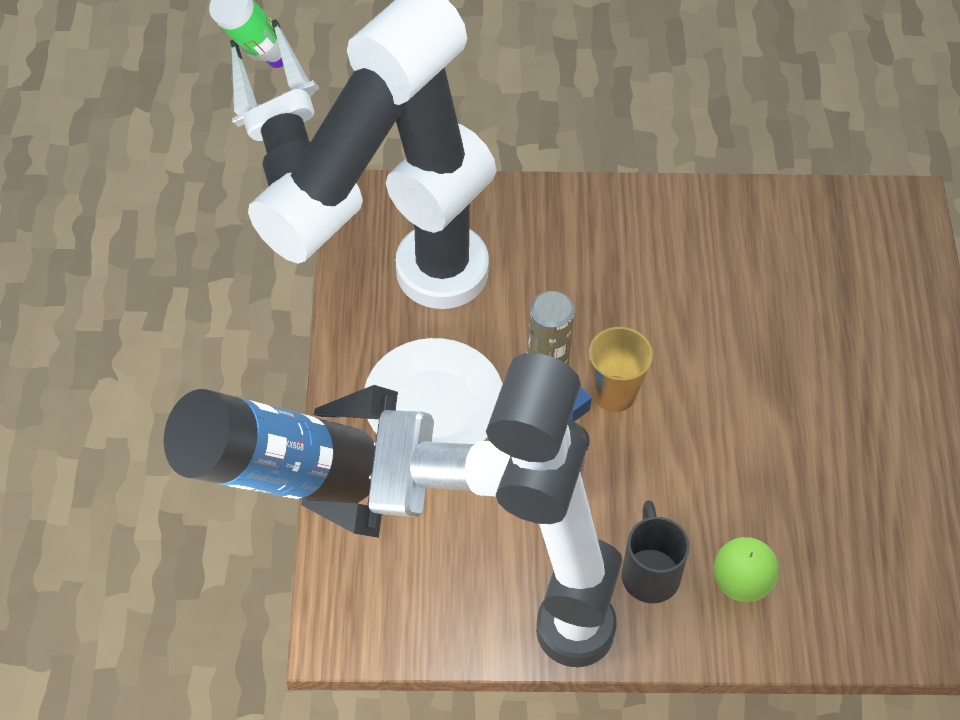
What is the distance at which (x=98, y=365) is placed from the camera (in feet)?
9.27

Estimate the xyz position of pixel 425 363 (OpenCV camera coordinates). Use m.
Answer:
(-0.069, 0.004, 2.029)

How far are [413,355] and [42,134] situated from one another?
1385 millimetres

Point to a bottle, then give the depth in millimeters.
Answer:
(267, 449), 1589 millimeters

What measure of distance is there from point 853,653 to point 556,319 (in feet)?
1.69

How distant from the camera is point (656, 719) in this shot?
8.168 feet

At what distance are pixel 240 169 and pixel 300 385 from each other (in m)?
0.50

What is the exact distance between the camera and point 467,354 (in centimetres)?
202.6

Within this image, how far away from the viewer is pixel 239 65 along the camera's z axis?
78.00 inches

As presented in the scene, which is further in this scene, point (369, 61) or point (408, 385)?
point (408, 385)

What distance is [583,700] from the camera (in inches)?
98.61

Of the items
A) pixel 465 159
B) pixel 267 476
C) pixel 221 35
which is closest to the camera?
pixel 267 476

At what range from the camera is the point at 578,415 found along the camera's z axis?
1.99 m

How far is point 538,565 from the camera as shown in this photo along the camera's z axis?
1.89m

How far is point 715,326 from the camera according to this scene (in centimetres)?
207.5

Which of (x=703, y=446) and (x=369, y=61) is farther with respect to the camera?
(x=703, y=446)

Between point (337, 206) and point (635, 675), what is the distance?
637 mm

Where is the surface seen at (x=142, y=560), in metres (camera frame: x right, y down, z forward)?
(-0.549, 0.326, 2.623)
